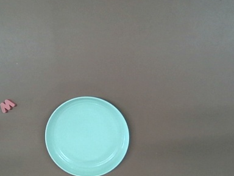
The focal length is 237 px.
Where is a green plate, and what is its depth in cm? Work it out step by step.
Pixel: (87, 137)
Opposite edges: (45, 137), (129, 137)
Span in the image = 129 - 45 = 84 px
True span: about 19.8 cm
Distance from the camera = focal length * true span / span in the image = 237 * 19.8 / 84 = 55.9 cm
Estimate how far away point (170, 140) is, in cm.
57.2
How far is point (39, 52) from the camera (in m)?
0.543
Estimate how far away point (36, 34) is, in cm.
53.6
